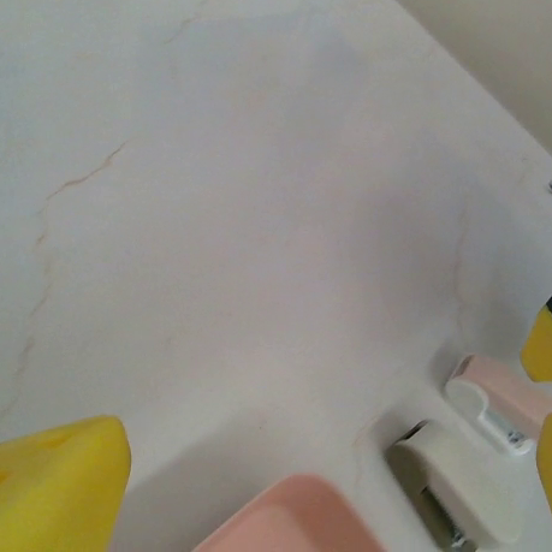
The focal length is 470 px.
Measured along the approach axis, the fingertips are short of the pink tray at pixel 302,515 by 7.2 centimetres.
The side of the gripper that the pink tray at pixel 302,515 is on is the left.
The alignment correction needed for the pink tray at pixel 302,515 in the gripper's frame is 1.2 centimetres to the left and 12.2 centimetres down.
